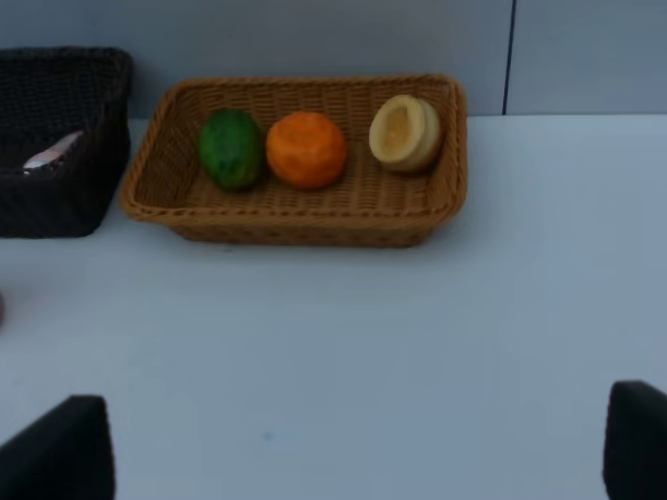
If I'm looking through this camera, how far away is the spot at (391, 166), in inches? 24.2
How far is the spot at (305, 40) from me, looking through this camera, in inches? 25.9
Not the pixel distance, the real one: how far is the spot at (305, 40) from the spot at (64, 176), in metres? 0.264
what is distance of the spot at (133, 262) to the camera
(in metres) 0.622
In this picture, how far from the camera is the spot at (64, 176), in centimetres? 56.3
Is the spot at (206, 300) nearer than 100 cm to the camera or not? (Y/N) Y
